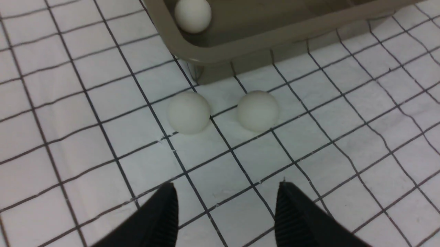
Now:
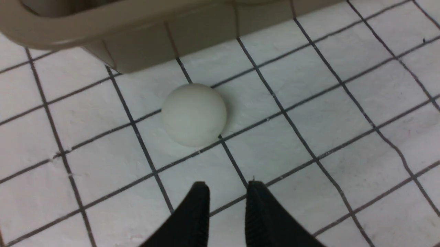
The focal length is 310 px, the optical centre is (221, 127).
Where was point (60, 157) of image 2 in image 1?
[165, 139]
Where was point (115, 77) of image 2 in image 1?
[195, 87]
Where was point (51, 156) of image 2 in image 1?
[159, 138]
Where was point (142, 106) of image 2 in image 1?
[215, 106]
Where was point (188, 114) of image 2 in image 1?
[259, 109]
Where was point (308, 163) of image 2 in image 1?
[328, 144]
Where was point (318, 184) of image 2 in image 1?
[335, 157]
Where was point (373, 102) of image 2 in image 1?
[363, 106]
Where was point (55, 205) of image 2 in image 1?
[168, 170]
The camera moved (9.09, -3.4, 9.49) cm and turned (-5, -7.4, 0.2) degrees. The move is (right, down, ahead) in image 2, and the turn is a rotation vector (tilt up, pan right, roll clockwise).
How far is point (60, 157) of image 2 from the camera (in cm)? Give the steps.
Same point in image 1: (165, 139)
Lens distortion: small
With the camera's turn undone = (165, 139) rotated by (5, 7.4, -0.2) degrees = (206, 112)
Parallax in x = 206 - 60 = 146 px
Pixels from centre = 206 - 221 = -15 px
Depth = (focal length * move right - pixels from centre * move ahead) / parallax = (310 * 9.09 - (-15) * 9.49) / 146 = (2817.9 - (-142.35)) / 146 = 2960.25 / 146 = 20.3 cm
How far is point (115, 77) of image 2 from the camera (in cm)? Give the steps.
Same point in image 1: (195, 87)
Lens distortion: small
With the camera's turn undone = (195, 87) rotated by (5, 7.4, -0.2) degrees = (235, 59)
Parallax in x = 235 - 115 = 120 px
Pixels from centre = 235 - 221 = 14 px
Depth = (focal length * move right - pixels from centre * move ahead) / parallax = (310 * 9.09 - 14 * 9.49) / 120 = (2817.9 - 132.86) / 120 = 2685.04 / 120 = 22.4 cm
